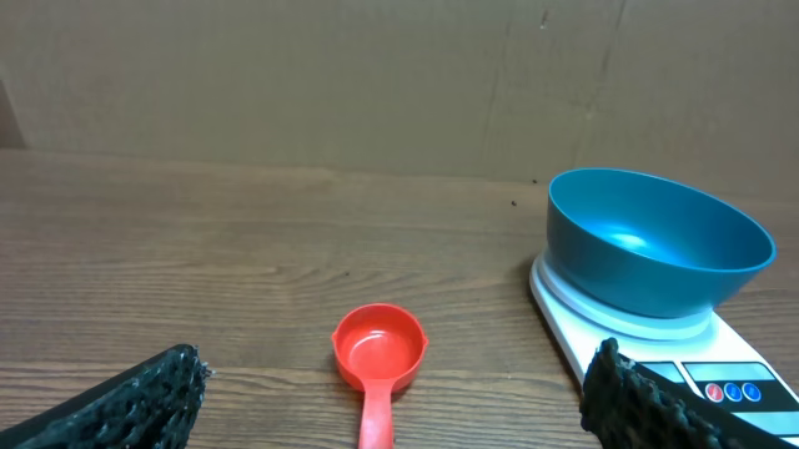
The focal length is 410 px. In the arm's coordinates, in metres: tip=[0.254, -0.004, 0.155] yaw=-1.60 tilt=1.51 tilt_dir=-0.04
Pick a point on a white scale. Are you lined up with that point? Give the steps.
White scale: at (689, 348)
Going straight down, the gripper lands: below the picture
Offset right in the picture ~ 0.239 m
Offset up in the picture ~ 0.156 m
Picture right, in the arm's axes = (cos(yaw), sin(yaw)) = (cos(-1.60), sin(-1.60)) = (-0.029, -1.000)
Picture up, in the arm's axes = (-sin(yaw), cos(yaw)) = (1.000, -0.029)
Move = offset right * picture right + offset up * picture up = 0.239 * (-0.029, -1.000) + 0.156 * (1.000, -0.029) = (0.149, -0.244) m
New position = tip + move = (0.254, -0.004) + (0.149, -0.244) = (0.403, -0.248) m
Length of the move = sqrt(0.149**2 + (-0.244)**2) = 0.286 m
Lined up (within 0.02 m)? 0.286 >= 0.02, so no
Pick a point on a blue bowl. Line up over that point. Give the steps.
Blue bowl: at (656, 247)
Going straight down, the gripper lands: below the picture
Offset right in the picture ~ 0.264 m
Offset up in the picture ~ 0.268 m
Picture right, in the arm's axes = (cos(yaw), sin(yaw)) = (cos(-1.60), sin(-1.60)) = (-0.029, -1.000)
Picture up, in the arm's axes = (-sin(yaw), cos(yaw)) = (1.000, -0.029)
Move = offset right * picture right + offset up * picture up = 0.264 * (-0.029, -1.000) + 0.268 * (1.000, -0.029) = (0.260, -0.272) m
New position = tip + move = (0.254, -0.004) + (0.260, -0.272) = (0.514, -0.276) m
Length of the move = sqrt(0.260**2 + (-0.272)**2) = 0.376 m
Lined up before moving (within 0.02 m)? 0.376 >= 0.02, so no
